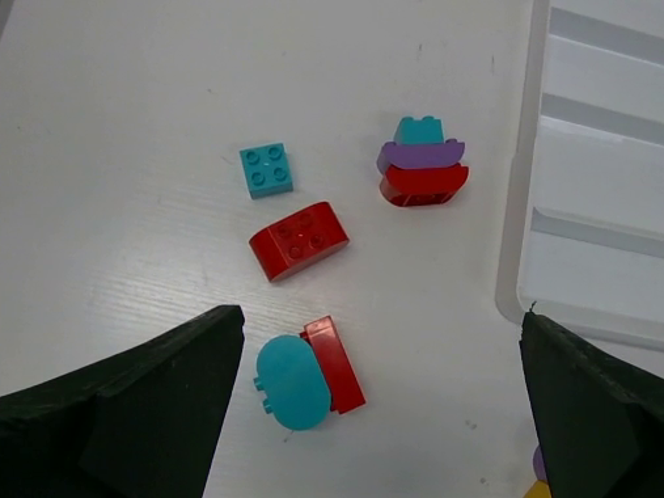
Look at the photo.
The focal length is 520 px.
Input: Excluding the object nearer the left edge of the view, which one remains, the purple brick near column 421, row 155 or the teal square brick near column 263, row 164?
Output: the purple brick
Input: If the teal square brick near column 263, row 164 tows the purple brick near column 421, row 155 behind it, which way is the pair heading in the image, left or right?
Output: left
